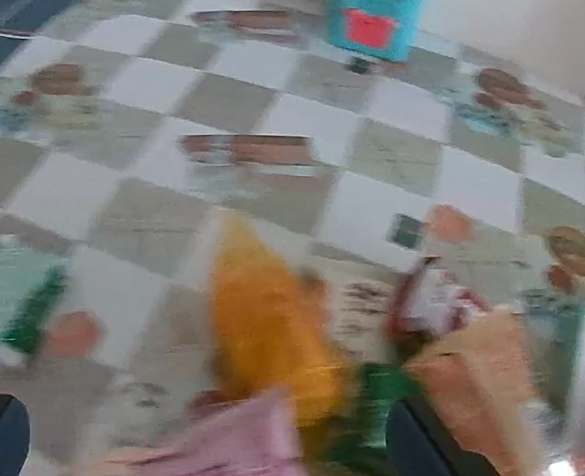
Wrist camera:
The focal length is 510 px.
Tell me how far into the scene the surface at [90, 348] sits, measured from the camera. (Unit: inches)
About 10.2 in.
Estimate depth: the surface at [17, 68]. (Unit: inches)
About 15.4 in.
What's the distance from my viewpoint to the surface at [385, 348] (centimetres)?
About 26.0 cm.
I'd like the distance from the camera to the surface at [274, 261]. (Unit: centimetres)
About 22.4 cm.
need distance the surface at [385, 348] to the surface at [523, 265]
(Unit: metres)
About 0.130 m.
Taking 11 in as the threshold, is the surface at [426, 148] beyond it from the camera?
Yes.
